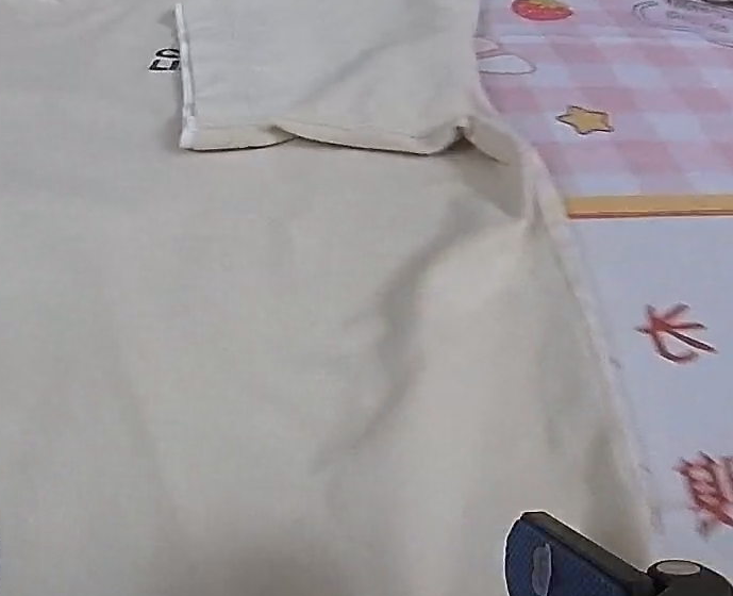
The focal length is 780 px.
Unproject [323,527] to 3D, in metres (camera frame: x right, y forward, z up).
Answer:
(-0.010, 0.200, -0.059)

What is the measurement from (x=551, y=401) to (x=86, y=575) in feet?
0.455

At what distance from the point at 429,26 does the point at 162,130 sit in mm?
151

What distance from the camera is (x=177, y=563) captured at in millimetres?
191

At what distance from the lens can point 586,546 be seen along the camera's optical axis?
0.112m

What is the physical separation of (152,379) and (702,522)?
167 millimetres

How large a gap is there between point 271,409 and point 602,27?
1.076 ft

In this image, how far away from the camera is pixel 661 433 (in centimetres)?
22.3

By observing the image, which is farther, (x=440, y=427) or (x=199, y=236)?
(x=199, y=236)

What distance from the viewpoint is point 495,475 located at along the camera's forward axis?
21.1cm

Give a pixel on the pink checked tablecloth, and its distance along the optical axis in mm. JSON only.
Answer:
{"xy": [700, 92], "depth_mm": 380}

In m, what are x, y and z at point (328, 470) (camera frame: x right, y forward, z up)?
(-0.010, 0.213, -0.047)

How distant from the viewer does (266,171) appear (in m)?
0.319

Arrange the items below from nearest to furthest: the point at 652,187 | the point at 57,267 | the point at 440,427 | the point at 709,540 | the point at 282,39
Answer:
1. the point at 709,540
2. the point at 440,427
3. the point at 57,267
4. the point at 652,187
5. the point at 282,39

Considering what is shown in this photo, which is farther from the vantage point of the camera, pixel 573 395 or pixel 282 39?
pixel 282 39

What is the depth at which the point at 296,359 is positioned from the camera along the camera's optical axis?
0.244 metres

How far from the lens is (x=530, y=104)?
36.4cm

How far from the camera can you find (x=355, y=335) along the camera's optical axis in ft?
0.823
